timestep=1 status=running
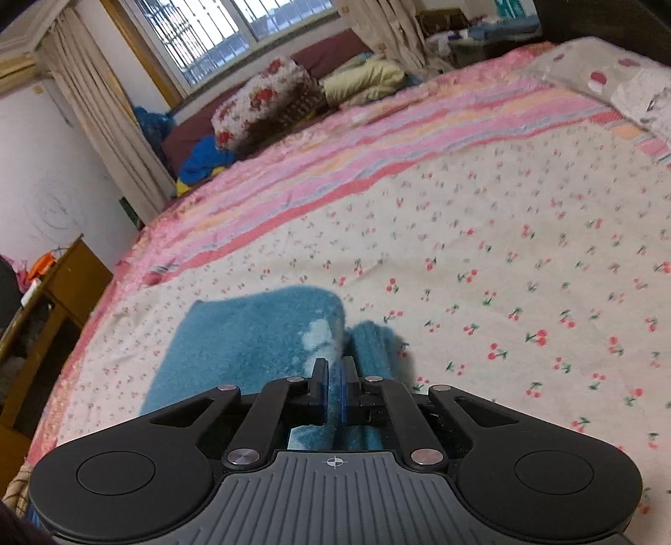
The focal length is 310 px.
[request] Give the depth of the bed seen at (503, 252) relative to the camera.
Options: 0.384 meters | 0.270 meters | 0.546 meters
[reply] 0.270 meters
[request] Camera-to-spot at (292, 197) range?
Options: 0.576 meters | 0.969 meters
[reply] 0.576 meters
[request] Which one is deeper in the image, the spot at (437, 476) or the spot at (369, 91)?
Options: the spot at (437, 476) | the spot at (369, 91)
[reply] the spot at (369, 91)
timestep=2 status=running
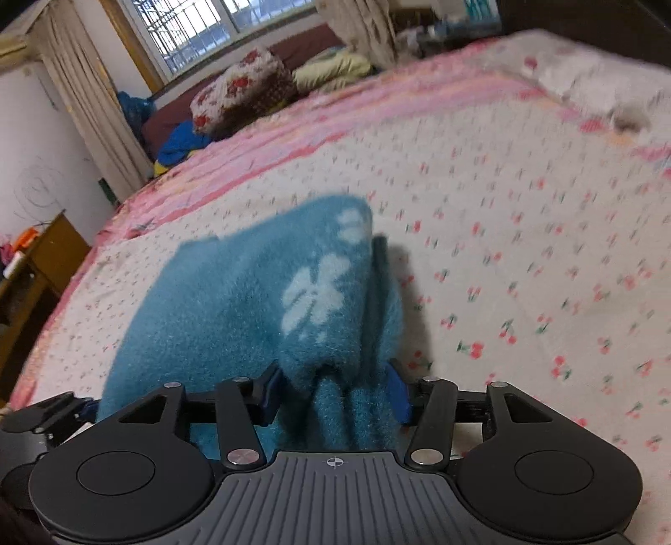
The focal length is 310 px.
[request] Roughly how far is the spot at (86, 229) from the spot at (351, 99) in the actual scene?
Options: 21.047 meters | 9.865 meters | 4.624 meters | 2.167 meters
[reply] 2.167 meters
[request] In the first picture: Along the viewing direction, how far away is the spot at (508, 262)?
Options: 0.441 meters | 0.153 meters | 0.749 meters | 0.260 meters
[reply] 0.260 meters
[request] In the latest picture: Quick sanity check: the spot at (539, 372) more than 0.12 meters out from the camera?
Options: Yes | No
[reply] Yes
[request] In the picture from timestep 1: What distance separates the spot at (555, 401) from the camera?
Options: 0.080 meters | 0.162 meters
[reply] 0.162 meters
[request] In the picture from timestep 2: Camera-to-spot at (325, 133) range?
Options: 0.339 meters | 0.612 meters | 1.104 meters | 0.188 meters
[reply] 0.612 meters
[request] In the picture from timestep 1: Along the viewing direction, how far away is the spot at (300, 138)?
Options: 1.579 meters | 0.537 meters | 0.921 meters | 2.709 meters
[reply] 0.921 meters
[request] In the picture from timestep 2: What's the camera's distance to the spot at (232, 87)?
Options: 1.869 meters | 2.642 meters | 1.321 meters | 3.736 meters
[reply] 1.321 meters
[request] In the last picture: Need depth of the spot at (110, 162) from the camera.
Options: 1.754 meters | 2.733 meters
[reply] 1.754 meters
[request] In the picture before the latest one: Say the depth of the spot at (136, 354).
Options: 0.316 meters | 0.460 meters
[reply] 0.460 meters
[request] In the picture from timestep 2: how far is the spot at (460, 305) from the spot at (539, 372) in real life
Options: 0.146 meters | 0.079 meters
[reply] 0.079 meters
